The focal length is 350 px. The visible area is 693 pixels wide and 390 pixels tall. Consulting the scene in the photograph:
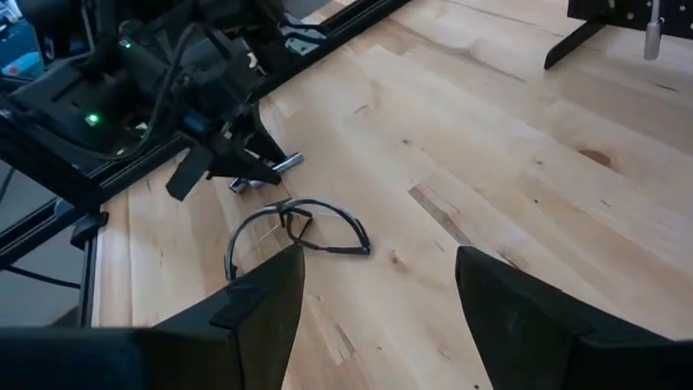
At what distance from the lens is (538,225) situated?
27.1 cm

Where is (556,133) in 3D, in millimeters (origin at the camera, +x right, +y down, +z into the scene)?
(190, -58, 315)

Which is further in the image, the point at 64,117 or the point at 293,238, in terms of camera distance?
the point at 293,238

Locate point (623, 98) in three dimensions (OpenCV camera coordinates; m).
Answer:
(0.249, -0.090, 0.312)

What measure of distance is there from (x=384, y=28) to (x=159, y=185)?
422 millimetres

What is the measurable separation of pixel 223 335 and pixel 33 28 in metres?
0.379

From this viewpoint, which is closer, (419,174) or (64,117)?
(64,117)

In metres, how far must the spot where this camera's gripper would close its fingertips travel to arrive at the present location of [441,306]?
0.174

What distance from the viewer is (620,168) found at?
274 mm

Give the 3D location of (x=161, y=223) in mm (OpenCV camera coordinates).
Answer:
(-242, 34, 454)

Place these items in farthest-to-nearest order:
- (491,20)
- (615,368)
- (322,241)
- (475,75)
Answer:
(491,20), (475,75), (322,241), (615,368)

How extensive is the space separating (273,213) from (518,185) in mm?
246

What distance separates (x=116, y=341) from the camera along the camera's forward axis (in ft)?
0.112

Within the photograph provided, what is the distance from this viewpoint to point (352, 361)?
259 mm

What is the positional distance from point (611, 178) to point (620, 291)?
3.74 inches

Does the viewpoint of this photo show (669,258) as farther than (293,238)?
No

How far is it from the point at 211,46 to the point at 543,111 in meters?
0.315

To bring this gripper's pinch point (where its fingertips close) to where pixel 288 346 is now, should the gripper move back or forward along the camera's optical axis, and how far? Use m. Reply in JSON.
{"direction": "back", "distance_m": 0.022}

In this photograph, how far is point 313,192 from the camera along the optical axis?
15.20 inches

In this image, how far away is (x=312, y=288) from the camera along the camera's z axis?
0.311 meters

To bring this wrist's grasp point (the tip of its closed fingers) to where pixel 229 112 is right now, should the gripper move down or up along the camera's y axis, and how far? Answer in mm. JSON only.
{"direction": "up", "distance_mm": 100}

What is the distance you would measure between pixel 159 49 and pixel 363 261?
0.863 ft

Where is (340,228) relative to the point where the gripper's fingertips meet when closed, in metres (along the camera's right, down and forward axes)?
(-0.017, 0.011, 0.232)

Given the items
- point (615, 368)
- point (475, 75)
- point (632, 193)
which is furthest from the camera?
point (475, 75)

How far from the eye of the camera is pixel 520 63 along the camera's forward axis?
38.9 centimetres

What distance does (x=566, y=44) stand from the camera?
0.365m

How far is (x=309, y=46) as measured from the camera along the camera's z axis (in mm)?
561
